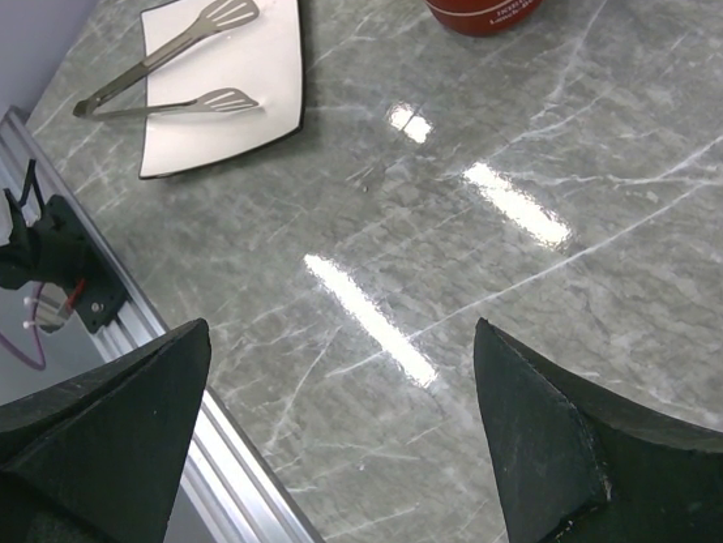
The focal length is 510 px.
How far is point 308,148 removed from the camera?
1.660 feet

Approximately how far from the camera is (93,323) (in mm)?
597

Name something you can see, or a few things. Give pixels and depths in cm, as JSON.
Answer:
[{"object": "aluminium rail", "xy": [230, 483], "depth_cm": 49.9}, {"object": "white square plate", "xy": [210, 142], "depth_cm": 54.4}]

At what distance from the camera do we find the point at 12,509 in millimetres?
65

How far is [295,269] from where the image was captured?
0.495 m

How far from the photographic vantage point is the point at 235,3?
1.817ft

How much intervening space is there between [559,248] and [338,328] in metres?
0.200

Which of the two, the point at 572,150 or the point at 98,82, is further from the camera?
the point at 98,82

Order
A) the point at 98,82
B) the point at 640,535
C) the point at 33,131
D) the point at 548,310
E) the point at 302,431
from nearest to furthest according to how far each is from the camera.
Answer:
the point at 640,535 → the point at 548,310 → the point at 302,431 → the point at 98,82 → the point at 33,131

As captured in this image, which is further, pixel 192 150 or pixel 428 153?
pixel 192 150

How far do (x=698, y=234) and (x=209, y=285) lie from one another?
438mm

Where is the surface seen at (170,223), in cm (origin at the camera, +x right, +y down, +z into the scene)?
(-21.6, -5.4, 57.6)

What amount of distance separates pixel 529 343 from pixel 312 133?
283mm

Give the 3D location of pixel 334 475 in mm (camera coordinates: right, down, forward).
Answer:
(-24, 180, 452)

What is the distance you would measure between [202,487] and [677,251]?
1.549ft

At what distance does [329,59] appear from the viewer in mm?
508

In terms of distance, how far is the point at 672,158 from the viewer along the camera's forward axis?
0.367m

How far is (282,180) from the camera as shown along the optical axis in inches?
20.28
